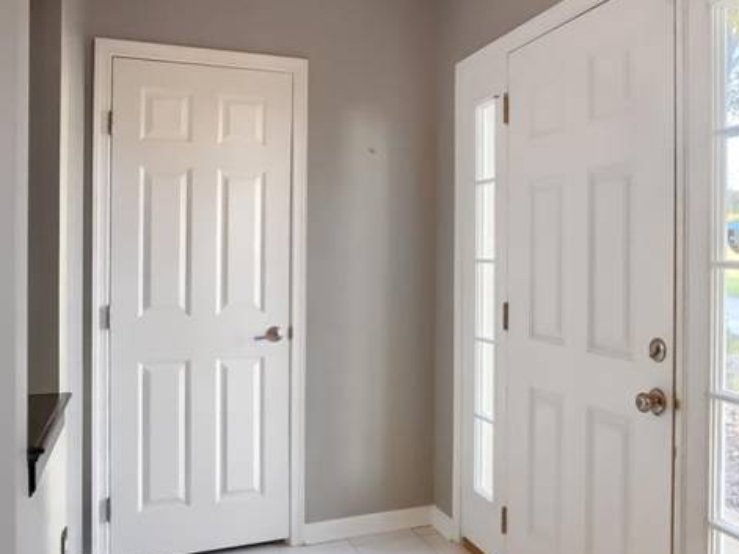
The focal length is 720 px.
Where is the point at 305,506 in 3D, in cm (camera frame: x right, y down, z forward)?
(-27, 99, 327)

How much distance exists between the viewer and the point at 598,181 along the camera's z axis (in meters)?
2.14

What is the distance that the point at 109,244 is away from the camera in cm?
296

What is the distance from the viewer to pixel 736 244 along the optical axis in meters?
1.65

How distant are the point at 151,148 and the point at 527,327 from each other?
5.43ft

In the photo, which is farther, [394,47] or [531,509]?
[394,47]

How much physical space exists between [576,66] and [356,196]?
1305 mm

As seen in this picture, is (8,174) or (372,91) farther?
(372,91)

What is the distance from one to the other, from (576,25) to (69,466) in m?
2.15

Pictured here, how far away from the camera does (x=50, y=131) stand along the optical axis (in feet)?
6.73

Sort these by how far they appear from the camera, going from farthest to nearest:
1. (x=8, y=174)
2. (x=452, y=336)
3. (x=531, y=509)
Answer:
(x=452, y=336) → (x=531, y=509) → (x=8, y=174)

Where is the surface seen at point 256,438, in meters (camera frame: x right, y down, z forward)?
(-0.47, 0.69, 3.21)

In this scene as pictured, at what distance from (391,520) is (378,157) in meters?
1.66

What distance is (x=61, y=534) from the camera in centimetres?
214

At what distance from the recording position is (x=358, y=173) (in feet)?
10.8

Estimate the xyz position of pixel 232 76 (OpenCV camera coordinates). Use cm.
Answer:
(-57, -85, 308)

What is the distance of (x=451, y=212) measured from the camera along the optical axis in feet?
10.5

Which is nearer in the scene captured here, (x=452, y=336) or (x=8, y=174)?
(x=8, y=174)

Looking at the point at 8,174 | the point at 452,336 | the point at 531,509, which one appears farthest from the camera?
the point at 452,336

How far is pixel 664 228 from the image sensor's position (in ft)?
6.10

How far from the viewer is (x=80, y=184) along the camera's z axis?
2684mm

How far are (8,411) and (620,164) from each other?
1.62 m

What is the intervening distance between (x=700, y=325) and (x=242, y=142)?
6.68 feet
